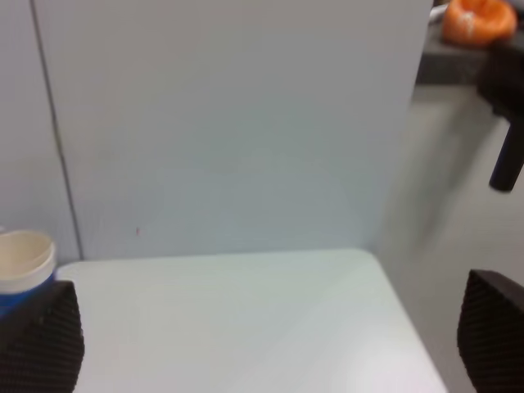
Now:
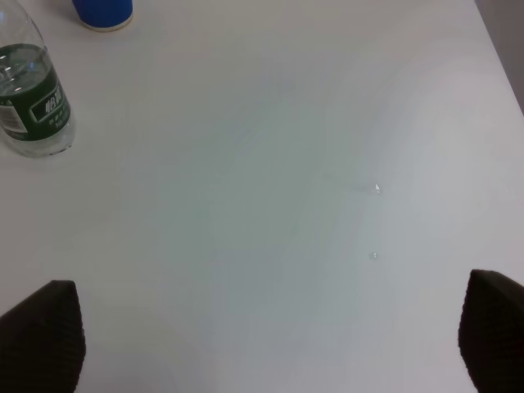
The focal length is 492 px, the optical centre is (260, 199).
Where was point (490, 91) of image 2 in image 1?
[406, 366]
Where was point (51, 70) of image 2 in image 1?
out of view
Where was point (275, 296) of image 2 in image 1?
out of view
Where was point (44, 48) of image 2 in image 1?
out of view
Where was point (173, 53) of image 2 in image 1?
[89, 355]
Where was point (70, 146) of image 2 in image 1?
out of view
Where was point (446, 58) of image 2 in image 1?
[359, 332]
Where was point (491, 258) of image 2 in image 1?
out of view
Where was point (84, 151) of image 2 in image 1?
out of view
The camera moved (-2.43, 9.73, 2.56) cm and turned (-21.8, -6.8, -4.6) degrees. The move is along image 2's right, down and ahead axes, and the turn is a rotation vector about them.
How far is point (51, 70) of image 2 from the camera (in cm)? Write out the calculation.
In image 1: out of view, so can't triangulate
Depth ≈ 38.9 cm
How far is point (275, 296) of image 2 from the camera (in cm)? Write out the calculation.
In image 1: out of view, so can't triangulate
Depth ≈ 36.9 cm
